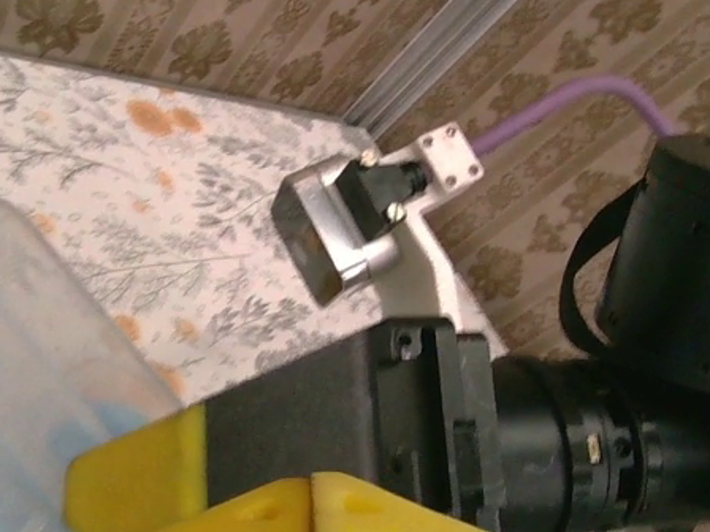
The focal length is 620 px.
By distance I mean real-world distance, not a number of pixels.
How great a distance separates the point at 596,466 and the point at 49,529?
0.14 meters

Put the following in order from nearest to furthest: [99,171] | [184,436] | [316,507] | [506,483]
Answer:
[316,507]
[184,436]
[506,483]
[99,171]

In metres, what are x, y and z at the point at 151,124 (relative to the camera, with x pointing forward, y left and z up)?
(0.487, 0.164, 0.114)

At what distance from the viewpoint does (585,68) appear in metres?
0.67

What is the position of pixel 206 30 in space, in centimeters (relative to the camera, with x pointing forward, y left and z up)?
(54.7, 13.3, 21.1)

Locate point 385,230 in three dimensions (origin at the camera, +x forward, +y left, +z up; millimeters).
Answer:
(189, -9, 11)

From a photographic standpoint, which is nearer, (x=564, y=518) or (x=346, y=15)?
(x=564, y=518)

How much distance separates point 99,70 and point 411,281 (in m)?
0.42

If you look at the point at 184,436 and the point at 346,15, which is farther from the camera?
the point at 346,15

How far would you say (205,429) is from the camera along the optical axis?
0.369 ft

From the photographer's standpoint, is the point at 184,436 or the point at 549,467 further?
the point at 549,467

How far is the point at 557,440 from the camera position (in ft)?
0.58

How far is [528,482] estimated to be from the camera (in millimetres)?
173

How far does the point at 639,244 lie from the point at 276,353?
29.4 centimetres

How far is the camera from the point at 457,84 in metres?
0.75

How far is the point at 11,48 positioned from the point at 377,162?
1.294 ft

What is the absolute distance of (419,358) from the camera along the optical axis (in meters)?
0.14

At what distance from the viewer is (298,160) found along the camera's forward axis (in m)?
0.62

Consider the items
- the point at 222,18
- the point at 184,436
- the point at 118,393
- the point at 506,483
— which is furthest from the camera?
the point at 222,18

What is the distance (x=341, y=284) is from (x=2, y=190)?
0.26 meters

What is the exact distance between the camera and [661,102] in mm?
632

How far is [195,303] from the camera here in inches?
15.98

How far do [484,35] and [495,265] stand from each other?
265 mm
